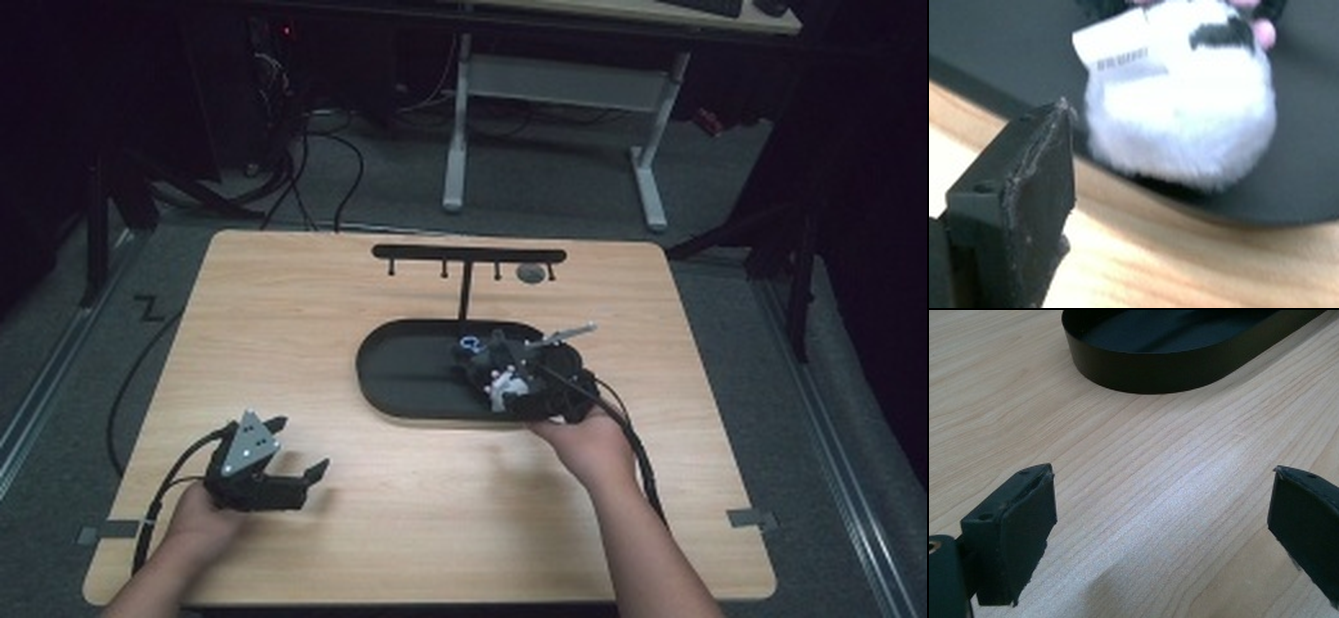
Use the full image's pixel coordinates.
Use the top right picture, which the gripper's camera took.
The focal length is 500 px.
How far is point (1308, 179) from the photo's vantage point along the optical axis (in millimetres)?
162

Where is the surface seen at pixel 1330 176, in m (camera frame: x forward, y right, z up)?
(0.161, 0.066, -0.008)

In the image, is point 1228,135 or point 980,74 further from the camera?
point 980,74

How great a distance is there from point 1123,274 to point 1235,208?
42 millimetres

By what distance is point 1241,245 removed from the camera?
0.530 feet

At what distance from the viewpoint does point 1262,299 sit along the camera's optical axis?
157mm

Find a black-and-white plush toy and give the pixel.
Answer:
(1178, 19)

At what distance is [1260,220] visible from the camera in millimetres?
160

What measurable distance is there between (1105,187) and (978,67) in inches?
2.53

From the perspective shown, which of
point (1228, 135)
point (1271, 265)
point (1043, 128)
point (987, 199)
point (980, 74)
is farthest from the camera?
point (980, 74)

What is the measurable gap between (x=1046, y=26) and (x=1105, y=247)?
8.2cm

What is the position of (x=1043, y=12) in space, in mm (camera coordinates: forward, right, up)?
(183, -33, 52)

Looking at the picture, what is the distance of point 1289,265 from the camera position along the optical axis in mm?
159

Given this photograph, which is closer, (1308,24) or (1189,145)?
(1189,145)

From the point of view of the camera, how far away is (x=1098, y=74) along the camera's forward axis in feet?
0.44

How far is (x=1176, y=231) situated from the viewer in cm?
16.5

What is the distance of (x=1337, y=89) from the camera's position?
0.544ft
